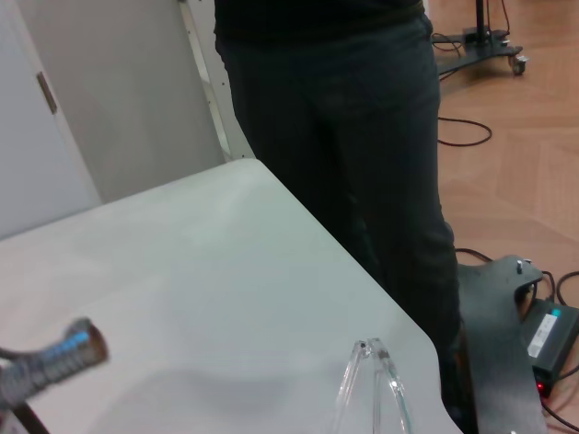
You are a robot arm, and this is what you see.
How far away does the wooden floor at pixel (x=518, y=163) sit from the point where this was shot? No need to be exact. Approximately 1.99 metres
How far away does the point at (x=280, y=125) sit from the point where this was shot? No need to be exact. Approximately 0.89 metres
How far away does the point at (x=169, y=261) sit from the point where this was shot? No need to be exact. Approximately 0.51 metres
